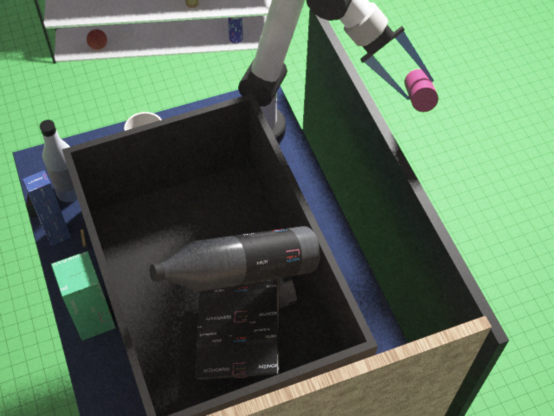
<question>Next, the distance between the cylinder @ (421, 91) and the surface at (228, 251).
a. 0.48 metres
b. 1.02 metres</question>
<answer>a</answer>
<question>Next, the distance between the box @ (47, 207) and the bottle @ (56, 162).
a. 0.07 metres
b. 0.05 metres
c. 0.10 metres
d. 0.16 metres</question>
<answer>c</answer>
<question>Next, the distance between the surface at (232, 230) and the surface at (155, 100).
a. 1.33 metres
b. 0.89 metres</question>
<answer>a</answer>
